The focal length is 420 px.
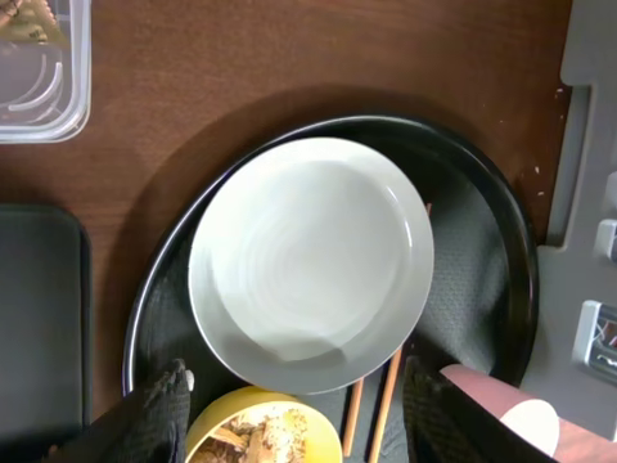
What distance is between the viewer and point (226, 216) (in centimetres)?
28.1

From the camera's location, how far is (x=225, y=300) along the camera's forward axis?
297 millimetres

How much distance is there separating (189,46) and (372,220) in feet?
0.59

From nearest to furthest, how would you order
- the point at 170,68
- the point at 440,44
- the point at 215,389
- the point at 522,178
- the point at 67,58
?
the point at 67,58 < the point at 170,68 < the point at 215,389 < the point at 440,44 < the point at 522,178

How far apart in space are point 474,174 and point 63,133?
31.2cm

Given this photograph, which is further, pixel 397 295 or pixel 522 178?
pixel 522 178

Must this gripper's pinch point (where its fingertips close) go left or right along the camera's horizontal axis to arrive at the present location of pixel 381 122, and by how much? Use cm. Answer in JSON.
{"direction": "right", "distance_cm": 5.6}

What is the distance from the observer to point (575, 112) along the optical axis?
392 mm

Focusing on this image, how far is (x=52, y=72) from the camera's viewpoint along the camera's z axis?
9.33 inches

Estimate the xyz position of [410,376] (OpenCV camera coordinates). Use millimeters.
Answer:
(22, 31, 90)

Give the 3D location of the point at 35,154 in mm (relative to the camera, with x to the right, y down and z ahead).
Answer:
(-165, -46, 246)

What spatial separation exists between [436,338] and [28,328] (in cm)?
32.2

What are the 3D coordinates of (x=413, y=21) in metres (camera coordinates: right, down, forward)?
(0.082, -0.166, 0.329)

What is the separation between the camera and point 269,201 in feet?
0.97

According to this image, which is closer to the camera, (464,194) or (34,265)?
(34,265)

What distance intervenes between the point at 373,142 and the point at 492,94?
0.13 meters

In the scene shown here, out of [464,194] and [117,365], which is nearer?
[117,365]

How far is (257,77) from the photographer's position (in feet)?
0.95

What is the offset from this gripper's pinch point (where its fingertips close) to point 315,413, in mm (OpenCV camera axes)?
(8, 96, 203)

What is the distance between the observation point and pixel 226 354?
290 millimetres

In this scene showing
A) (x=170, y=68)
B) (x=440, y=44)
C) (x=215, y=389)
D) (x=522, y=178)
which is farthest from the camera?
(x=522, y=178)

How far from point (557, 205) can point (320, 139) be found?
10.38 inches

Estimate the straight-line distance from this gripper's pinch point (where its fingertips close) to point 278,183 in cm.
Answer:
21.4

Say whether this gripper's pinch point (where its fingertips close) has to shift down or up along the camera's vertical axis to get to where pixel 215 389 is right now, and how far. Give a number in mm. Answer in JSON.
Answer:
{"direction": "down", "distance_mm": 84}

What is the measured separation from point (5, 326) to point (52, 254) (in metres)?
0.05

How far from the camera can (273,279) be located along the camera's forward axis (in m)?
0.31

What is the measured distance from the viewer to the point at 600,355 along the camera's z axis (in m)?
0.36
